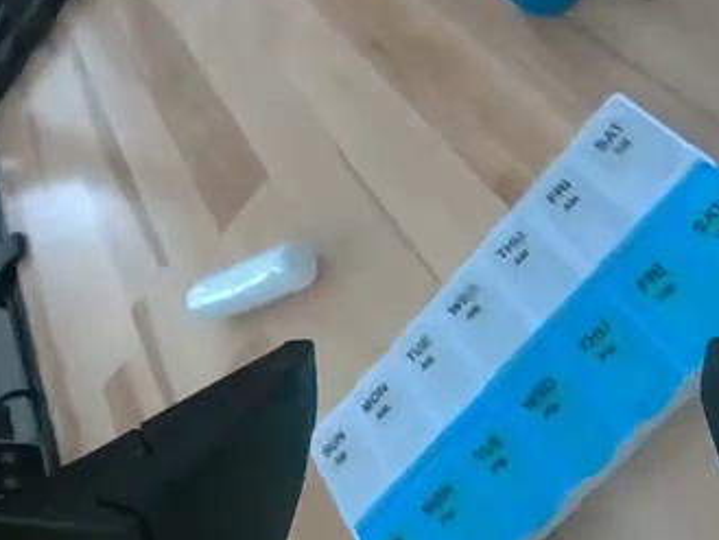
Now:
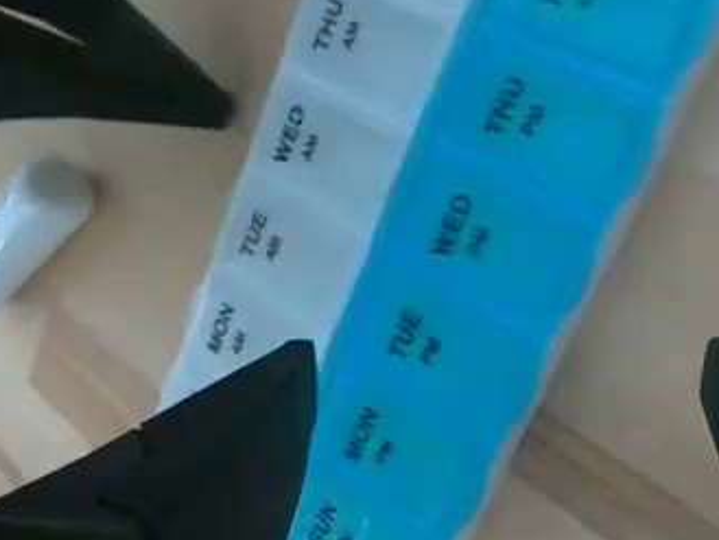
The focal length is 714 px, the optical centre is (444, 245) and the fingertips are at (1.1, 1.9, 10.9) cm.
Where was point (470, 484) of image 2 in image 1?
out of view
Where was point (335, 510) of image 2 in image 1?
out of view
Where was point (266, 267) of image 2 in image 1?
[418, 372]
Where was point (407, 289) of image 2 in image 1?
[499, 422]
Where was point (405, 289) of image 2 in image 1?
[498, 421]
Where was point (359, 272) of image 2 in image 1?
[474, 398]
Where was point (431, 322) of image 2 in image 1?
[506, 447]
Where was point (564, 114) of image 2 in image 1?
[628, 355]
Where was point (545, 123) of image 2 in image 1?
[614, 356]
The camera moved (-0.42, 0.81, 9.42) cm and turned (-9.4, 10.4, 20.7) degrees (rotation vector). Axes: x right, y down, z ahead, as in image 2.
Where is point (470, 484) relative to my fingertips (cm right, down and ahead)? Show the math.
Match in image 1: out of view, so can't triangulate
Depth by eye ≈ 15.3 cm
Right of the camera = (x - centre x) · depth / focal length = (470 - 444) · 15.3 / 714 = 0.6 cm
Down from the camera = (y - centre y) · depth / focal length = (484 - 245) · 15.3 / 714 = 5.1 cm
From the fingertips = (right, down, depth) - fingertips = (0.6, 5.1, 15.3) - (1.1, 1.9, 10.9) = (-0.5, 3.2, 4.4) cm
Would closing now pinch that exact spot? no
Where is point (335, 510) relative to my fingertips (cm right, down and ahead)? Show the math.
Match in image 1: out of view, so can't triangulate
Depth by eye ≈ 16.8 cm
Right of the camera = (x - centre x) · depth / focal length = (335 - 444) · 16.8 / 714 = -2.6 cm
Down from the camera = (y - centre y) · depth / focal length = (510 - 245) · 16.8 / 714 = 6.2 cm
From the fingertips = (right, down, depth) - fingertips = (-2.6, 6.2, 16.8) - (1.1, 1.9, 10.9) = (-3.7, 4.3, 5.9) cm
Would closing now pinch that exact spot? no
